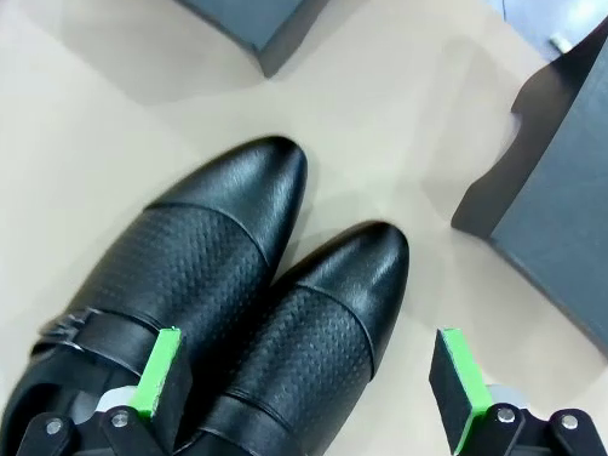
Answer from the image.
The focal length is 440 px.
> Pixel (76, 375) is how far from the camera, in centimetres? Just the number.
16.5
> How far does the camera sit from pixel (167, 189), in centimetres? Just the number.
26.9
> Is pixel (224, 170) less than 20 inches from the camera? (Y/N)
Y
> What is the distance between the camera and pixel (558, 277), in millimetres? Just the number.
241
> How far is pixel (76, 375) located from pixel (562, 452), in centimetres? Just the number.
17.9
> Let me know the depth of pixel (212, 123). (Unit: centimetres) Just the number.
27.9
